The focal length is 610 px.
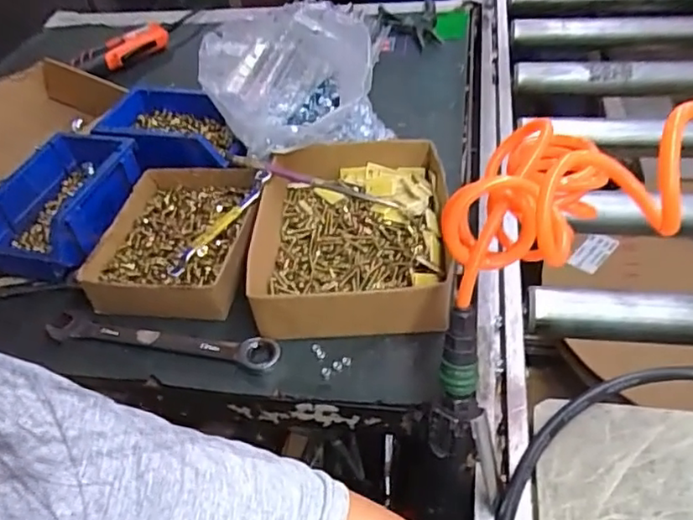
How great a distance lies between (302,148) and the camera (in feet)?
2.079

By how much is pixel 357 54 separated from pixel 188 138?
0.202 meters

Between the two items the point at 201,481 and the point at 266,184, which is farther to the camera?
the point at 266,184

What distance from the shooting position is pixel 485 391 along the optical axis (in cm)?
50.5

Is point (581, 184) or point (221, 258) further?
point (221, 258)

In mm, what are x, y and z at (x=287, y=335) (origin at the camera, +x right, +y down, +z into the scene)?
(-50, 64, 522)

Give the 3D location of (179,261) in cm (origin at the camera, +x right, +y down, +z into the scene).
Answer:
(-15.5, 0.1, 57.2)

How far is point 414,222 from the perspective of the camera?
579 mm

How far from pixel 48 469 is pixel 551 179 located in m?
0.264

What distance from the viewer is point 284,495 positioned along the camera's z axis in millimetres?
305

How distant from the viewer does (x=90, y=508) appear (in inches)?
9.36

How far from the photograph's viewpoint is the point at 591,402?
1.552ft

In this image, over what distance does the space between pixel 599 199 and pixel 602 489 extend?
1.150 ft

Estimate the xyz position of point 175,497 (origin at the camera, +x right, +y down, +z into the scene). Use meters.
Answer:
(-0.072, 0.101, 0.263)

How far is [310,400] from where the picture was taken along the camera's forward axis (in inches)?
19.06

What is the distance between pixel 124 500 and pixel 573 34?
0.978 meters

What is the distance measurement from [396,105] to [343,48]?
0.553 feet

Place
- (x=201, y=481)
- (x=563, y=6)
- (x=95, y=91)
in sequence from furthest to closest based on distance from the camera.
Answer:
1. (x=563, y=6)
2. (x=95, y=91)
3. (x=201, y=481)

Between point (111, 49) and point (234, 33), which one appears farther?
point (111, 49)

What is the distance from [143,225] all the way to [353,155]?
23.0 cm

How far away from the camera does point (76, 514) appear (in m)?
0.234

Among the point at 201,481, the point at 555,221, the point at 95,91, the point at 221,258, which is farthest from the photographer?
the point at 95,91

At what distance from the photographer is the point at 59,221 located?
2.119 feet
